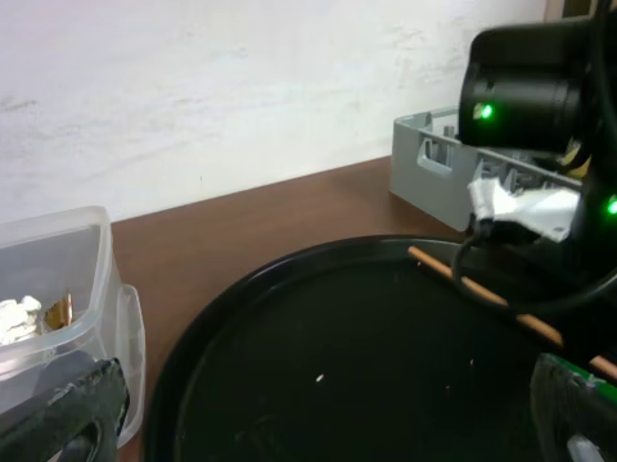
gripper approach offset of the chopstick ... 237 millimetres
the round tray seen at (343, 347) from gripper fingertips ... 251 millimetres
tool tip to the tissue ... 347 millimetres
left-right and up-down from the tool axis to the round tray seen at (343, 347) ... right: 11 millimetres; down: 161 millimetres
